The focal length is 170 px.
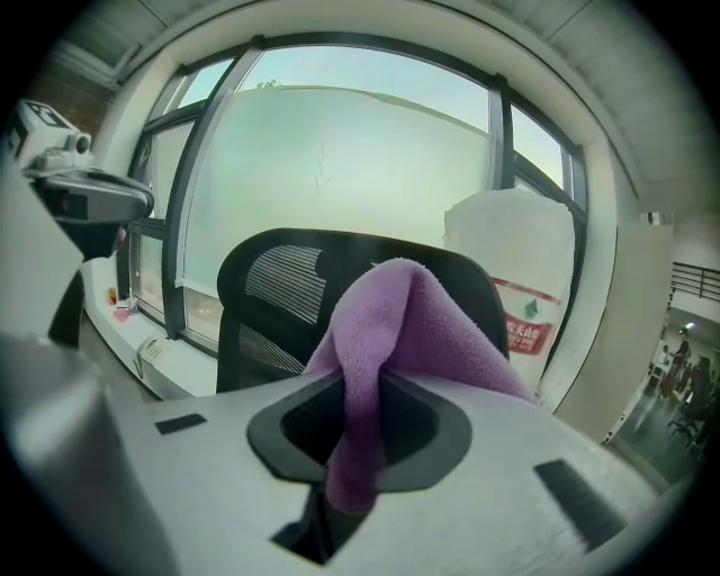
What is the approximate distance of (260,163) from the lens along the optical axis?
694mm

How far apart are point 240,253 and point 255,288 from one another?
0.189 ft

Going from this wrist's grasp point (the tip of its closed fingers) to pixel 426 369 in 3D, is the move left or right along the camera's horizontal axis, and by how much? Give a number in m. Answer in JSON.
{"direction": "right", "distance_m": 0.047}

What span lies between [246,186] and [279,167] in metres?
0.202

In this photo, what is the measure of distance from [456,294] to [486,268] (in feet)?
0.589

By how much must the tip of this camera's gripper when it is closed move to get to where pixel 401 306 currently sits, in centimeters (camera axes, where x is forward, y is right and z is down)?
(-0.3, 3.2, -3.9)

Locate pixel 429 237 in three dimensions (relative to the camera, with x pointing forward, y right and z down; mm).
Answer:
(777, 328, -222)

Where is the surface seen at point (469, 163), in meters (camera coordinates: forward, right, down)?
(0.700, 0.574, -0.638)

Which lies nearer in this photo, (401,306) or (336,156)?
(401,306)

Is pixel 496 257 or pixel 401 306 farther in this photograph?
pixel 496 257

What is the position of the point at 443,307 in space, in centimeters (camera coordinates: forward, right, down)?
(9.8, 5.0, 1.5)

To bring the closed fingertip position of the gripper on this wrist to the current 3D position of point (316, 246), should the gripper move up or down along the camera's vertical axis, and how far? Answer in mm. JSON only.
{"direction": "up", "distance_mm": 103}

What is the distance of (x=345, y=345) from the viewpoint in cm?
9.2

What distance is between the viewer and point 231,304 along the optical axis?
22.6 centimetres

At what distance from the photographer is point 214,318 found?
0.868 meters

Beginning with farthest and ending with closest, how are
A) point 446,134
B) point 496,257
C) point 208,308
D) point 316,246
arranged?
point 208,308, point 446,134, point 496,257, point 316,246

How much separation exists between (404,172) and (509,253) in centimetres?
68.6

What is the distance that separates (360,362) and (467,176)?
1032 mm

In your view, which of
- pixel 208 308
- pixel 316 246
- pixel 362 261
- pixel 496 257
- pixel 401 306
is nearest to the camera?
pixel 401 306

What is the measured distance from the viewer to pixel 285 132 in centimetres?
66.4

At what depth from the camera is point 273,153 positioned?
68.6cm

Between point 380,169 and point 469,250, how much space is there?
0.649 m

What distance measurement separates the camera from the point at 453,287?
0.145 m

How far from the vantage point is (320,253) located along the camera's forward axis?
0.220 m

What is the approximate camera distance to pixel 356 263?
0.197 meters

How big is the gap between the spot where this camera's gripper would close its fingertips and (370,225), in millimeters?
733
